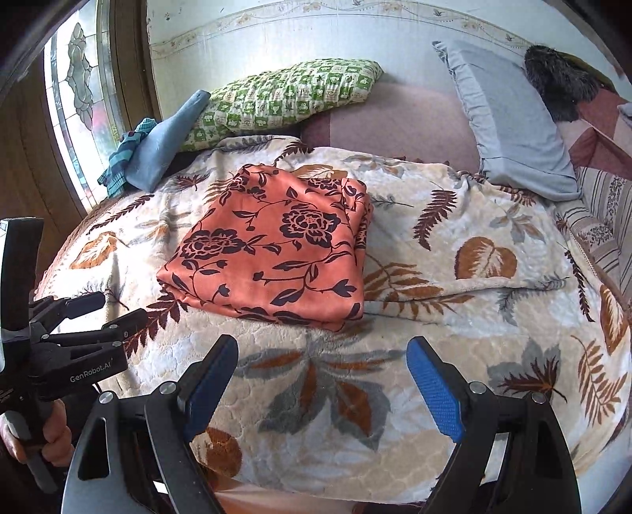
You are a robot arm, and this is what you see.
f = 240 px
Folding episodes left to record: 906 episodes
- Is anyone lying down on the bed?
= No, nobody is.
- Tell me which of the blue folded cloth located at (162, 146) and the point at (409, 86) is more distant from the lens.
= point at (409, 86)
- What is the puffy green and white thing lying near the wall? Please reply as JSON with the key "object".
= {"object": "pillow"}
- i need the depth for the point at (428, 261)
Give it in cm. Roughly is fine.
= 34
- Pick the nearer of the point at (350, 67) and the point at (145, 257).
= point at (145, 257)
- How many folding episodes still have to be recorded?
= 906 episodes
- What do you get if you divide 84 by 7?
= Dividing 84 by 7 gives 12.
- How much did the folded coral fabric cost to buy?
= Can't tell from the photo.
